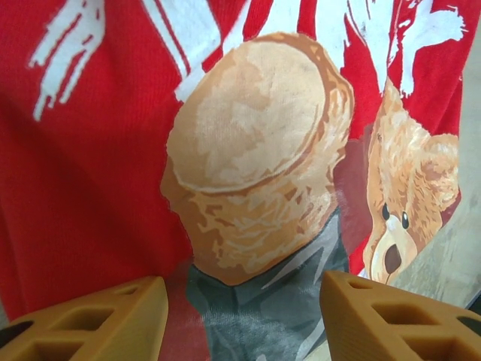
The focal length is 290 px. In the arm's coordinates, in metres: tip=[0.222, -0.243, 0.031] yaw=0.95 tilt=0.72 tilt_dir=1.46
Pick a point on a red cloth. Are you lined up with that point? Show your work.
Red cloth: pixel (89, 225)
Where the gripper would land if lowered vertically: (227, 277)
Error right in the image ≈ -0.040 m
Error up in the image ≈ 0.024 m
Image right, in the arm's axes = (cos(yaw), sin(yaw)) = (cos(0.95), sin(0.95)) = (0.582, 0.813)
Image up, in the arm's axes = (-sin(yaw), cos(yaw)) = (-0.813, 0.582)
Move = error right × image right + error up × image up = -0.040 × (0.582, 0.813) + 0.024 × (-0.813, 0.582) = (-0.043, -0.019) m
New position = tip + move = (0.222, -0.243) + (-0.043, -0.019) = (0.179, -0.262) m
Length of the move = √((-0.043)² + (-0.019)²) = 0.047 m
Lined up (within 0.02 m)? 0.047 ≥ 0.02, so no
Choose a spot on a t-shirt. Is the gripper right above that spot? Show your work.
T-shirt: pixel (174, 131)
Where the gripper would land if lowered vertically: (227, 277)
Error right in the image ≈ -0.021 m
Error up in the image ≈ 0.048 m
Image right, in the arm's axes = (cos(yaw), sin(yaw)) = (cos(0.95), sin(0.95)) = (0.582, 0.813)
Image up, in the arm's axes = (-sin(yaw), cos(yaw)) = (-0.813, 0.582)
Move = error right × image right + error up × image up = -0.021 × (0.582, 0.813) + 0.048 × (-0.813, 0.582) = (-0.051, 0.011) m
New position = tip + move = (0.222, -0.243) + (-0.051, 0.011) = (0.171, -0.232) m
Length of the move = √((-0.051)² + 0.011²) = 0.052 m
Lined up (within 0.02 m)? 0.052 ≥ 0.02, so no
